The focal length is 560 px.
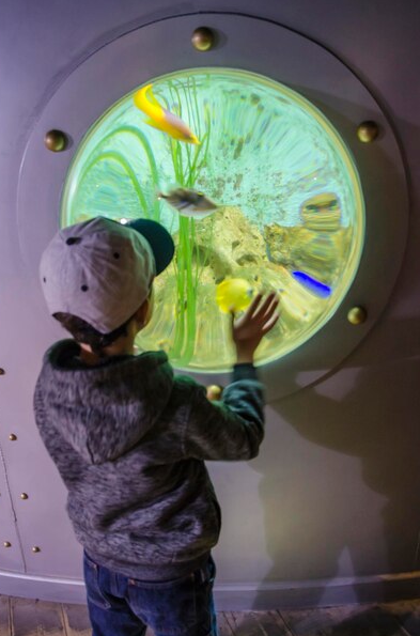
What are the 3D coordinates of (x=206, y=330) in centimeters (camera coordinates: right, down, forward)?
(-1, 2, 104)

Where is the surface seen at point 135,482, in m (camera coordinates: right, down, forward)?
(-0.10, 0.22, 0.74)

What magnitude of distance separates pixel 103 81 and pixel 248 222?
13.0 inches

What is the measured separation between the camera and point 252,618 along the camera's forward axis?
1239mm

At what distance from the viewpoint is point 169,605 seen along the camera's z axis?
2.71ft

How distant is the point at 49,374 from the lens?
73cm

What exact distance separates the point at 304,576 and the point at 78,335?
83cm

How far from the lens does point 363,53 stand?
2.93ft

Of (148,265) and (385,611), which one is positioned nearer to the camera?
(148,265)

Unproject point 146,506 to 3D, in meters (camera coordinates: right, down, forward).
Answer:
(-0.09, 0.26, 0.78)

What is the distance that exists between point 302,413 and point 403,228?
0.40 m

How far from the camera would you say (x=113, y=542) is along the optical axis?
31.3 inches

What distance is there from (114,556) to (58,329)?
0.44 metres

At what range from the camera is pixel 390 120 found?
0.93 meters

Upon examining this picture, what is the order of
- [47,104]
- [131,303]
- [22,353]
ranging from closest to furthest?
[131,303] < [47,104] < [22,353]

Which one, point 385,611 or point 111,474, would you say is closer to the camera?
point 111,474

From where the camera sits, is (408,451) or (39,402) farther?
(408,451)

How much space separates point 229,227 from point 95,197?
238mm

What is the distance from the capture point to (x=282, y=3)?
867mm

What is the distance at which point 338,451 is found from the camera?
44.9 inches

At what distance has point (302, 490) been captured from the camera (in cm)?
117

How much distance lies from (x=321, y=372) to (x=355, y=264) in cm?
21

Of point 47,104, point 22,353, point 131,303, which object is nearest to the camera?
point 131,303
